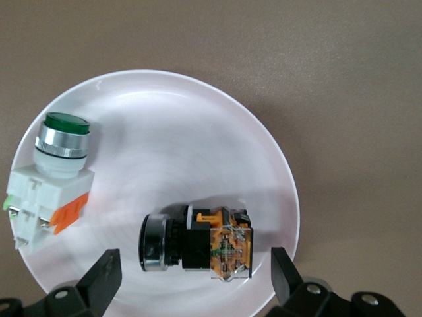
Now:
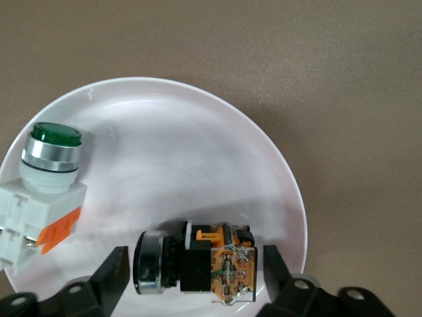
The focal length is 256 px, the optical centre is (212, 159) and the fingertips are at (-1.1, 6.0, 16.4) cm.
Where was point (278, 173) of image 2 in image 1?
[273, 160]
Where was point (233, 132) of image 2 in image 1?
[232, 122]
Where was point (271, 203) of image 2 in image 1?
[267, 189]
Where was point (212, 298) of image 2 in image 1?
[212, 275]
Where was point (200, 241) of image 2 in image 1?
[200, 222]
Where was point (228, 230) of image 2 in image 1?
[226, 214]
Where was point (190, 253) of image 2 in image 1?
[191, 233]
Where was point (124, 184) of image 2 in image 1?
[129, 171]
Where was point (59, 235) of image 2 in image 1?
[69, 217]
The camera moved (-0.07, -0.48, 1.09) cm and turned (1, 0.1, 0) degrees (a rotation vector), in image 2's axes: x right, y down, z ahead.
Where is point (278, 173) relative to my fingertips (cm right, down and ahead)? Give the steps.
In image 1: (273, 160)
Lens distortion: small
With the camera's turn undone = (273, 160) rotated by (-1, -0.1, 0) degrees = (273, 164)
Parallax in y = 164 - 173 = -9 px, too small to triangulate
Estimated depth ~ 14.7 cm
Right of the camera = (x - centre x) * depth / focal length = (278 - 212) * 14.7 / 256 = 3.8 cm
Down from the camera = (y - centre y) * depth / focal length = (173 - 159) * 14.7 / 256 = 0.8 cm
From the fingertips = (right, down, depth) - fingertips = (3.8, 0.8, 14.7) - (-1.1, 6.0, 16.4) = (4.9, -5.2, -1.7) cm
Would the fingertips close on that exact spot? no
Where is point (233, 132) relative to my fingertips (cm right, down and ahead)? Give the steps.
In image 1: (232, 122)
Lens distortion: small
With the camera's turn undone = (232, 122) rotated by (-1, -0.1, 0) degrees = (232, 127)
Parallax in y = 127 - 132 = -5 px, too small to triangulate
Estimated depth ~ 14.7 cm
Right of the camera = (x - centre x) * depth / focal length = (233 - 212) * 14.7 / 256 = 1.2 cm
Down from the camera = (y - centre y) * depth / focal length = (132 - 159) * 14.7 / 256 = -1.6 cm
From the fingertips = (right, down, depth) - fingertips = (1.2, -1.6, 14.7) - (-1.1, 6.0, 16.4) = (2.3, -7.6, -1.7) cm
Would the fingertips close on that exact spot? no
